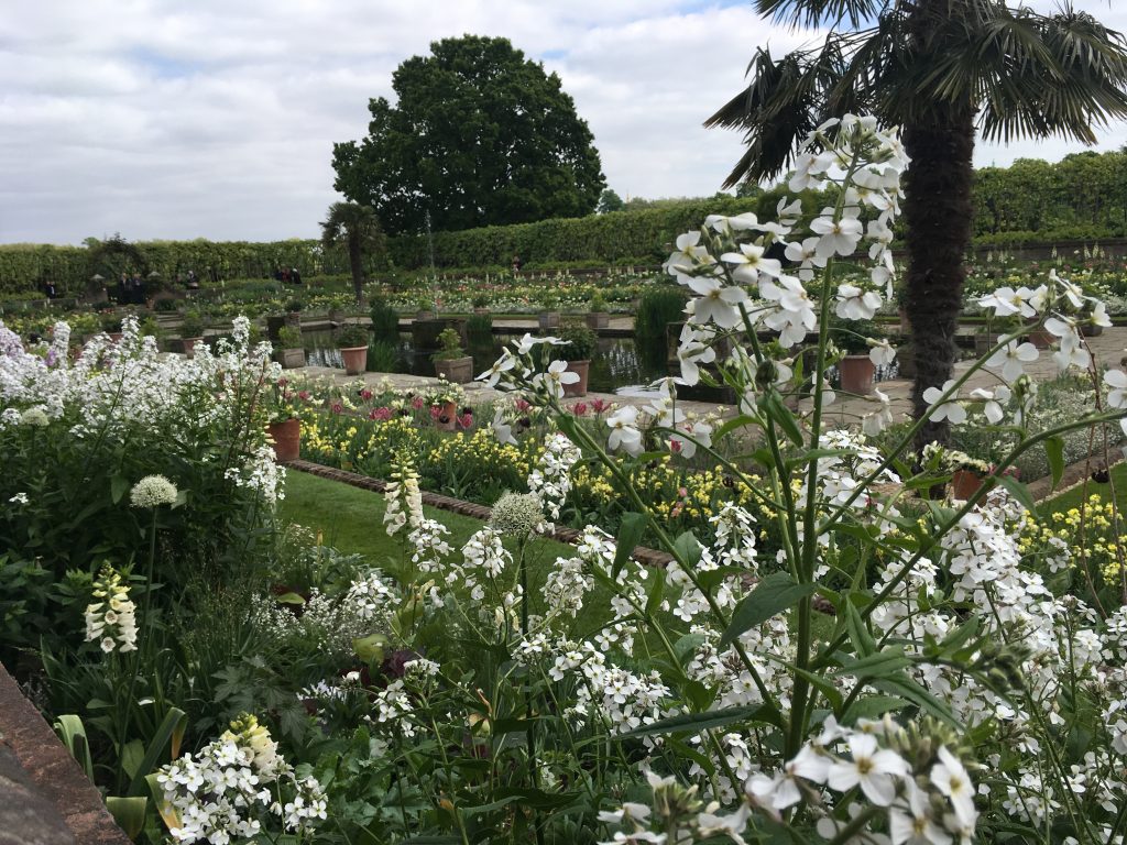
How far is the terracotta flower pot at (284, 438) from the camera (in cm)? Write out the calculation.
Edges: (285, 419), (285, 463)
True size ≈ 37.0 cm
Size in pixels = 463 - 419 = 44 px
Focal length ≈ 860 px
Distance from the camera = focal length × true size / size in pixels = 860 × 37.0 / 44 = 723.2 cm
